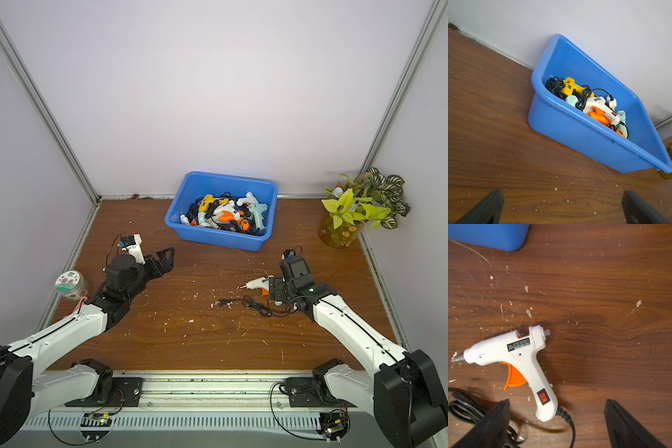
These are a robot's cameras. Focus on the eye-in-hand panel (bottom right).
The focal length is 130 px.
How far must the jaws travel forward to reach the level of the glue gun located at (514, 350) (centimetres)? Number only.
7.4
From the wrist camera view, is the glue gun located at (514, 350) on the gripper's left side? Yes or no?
yes
